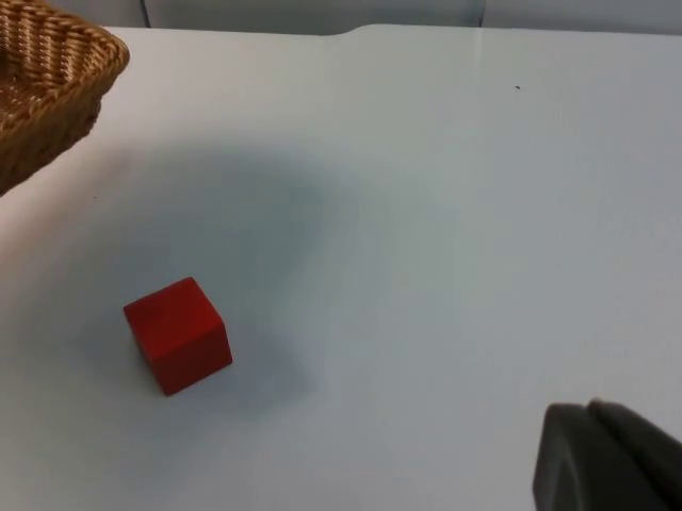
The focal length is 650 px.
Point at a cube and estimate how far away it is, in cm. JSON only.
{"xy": [177, 334], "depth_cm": 41.1}
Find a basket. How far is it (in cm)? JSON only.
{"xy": [43, 75], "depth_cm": 48.0}
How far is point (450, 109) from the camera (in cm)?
65.3
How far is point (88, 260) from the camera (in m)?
0.523
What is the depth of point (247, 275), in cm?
51.2
